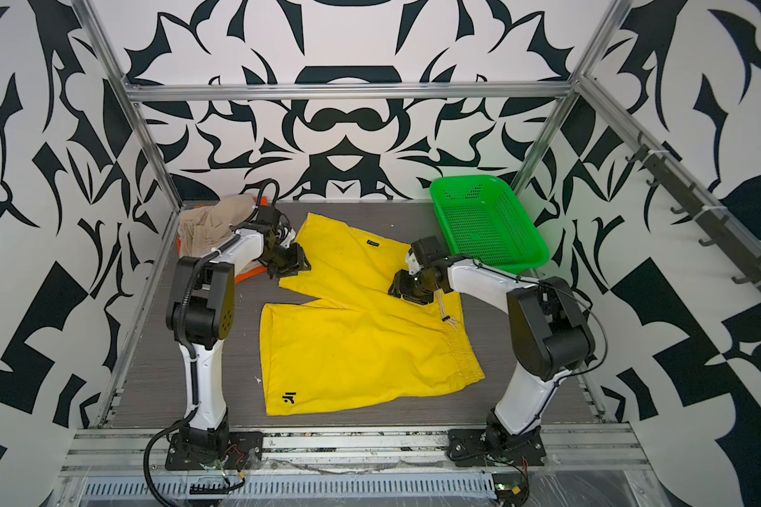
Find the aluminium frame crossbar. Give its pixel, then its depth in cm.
(275, 90), 96.4 cm
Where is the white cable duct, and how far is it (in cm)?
(434, 483), 71.8 cm
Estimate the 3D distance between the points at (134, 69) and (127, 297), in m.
0.623
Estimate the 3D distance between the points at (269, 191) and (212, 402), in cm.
77.5
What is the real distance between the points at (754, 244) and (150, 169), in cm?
138.8
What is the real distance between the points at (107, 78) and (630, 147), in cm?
125.4
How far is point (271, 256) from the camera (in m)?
0.868
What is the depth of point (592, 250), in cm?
89.8
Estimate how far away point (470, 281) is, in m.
0.654
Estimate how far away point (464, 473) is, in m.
0.731
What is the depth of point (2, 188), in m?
0.607
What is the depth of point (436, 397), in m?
0.816
